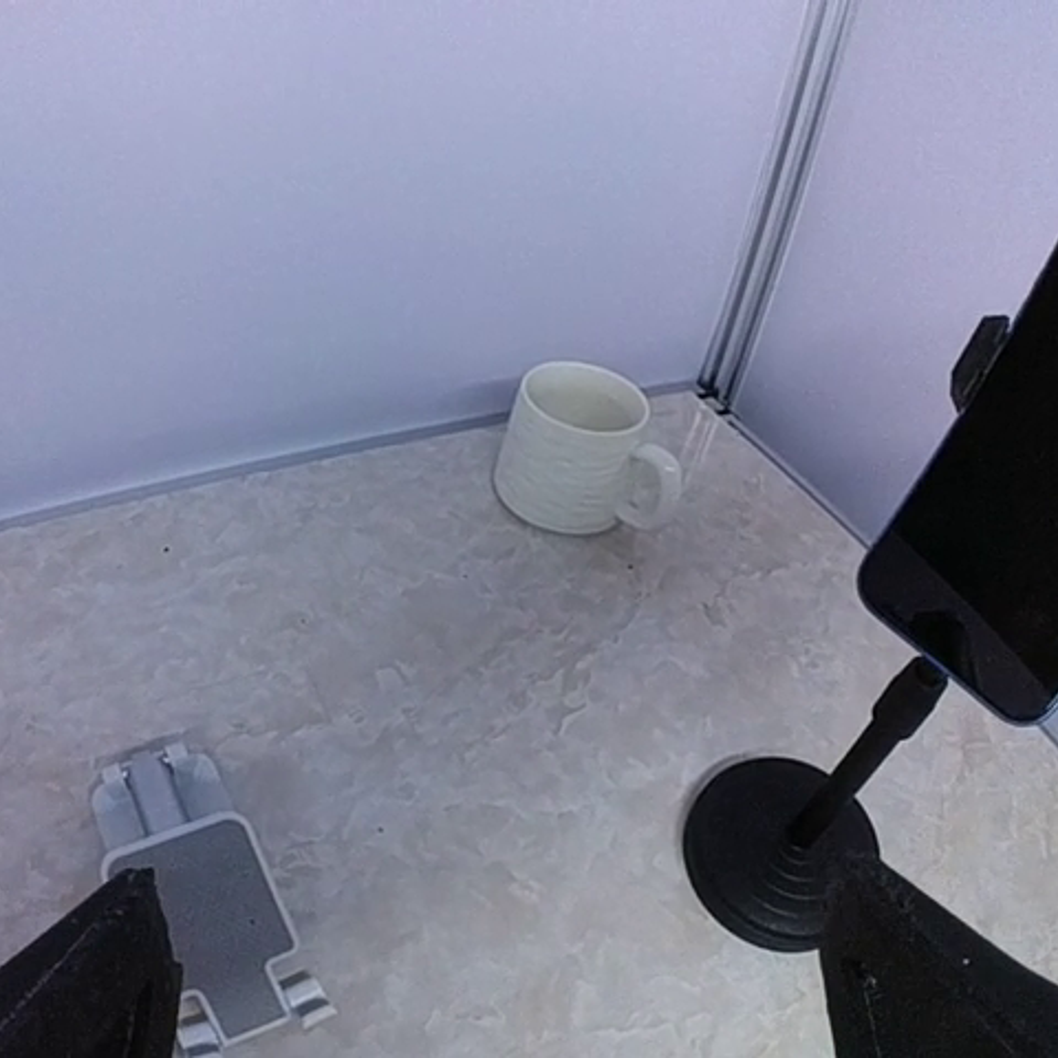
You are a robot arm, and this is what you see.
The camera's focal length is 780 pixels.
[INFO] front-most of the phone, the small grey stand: The phone.
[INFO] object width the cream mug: 12.4 cm.
